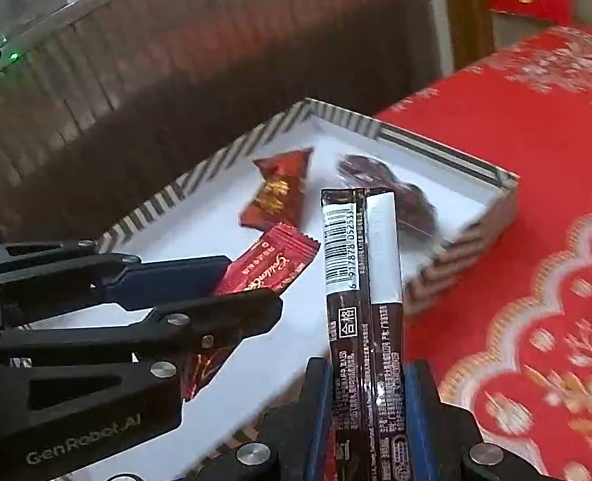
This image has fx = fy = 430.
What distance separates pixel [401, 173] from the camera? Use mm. around 329 millimetres
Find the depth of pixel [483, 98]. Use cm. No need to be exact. around 39 centimetres
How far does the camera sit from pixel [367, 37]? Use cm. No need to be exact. around 61 centimetres
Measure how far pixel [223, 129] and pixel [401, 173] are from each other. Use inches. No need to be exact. around 12 inches
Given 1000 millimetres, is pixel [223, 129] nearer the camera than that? yes
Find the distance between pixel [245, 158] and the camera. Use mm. around 387 millimetres
